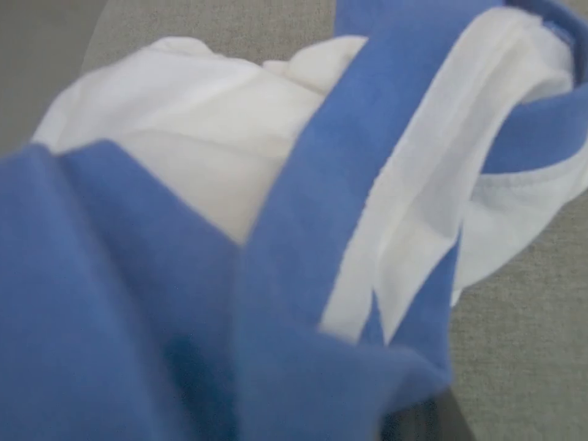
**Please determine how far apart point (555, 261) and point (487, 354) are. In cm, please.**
It comes to 4.1 centimeters.

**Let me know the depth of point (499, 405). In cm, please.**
Depth: 9.5 centimeters.

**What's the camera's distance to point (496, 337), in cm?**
The depth is 9.8 centimeters.

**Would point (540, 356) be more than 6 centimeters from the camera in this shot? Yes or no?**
Yes.

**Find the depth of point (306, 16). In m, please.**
It's 0.151 meters away.

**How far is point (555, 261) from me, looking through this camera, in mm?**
Roughly 96 millimeters.

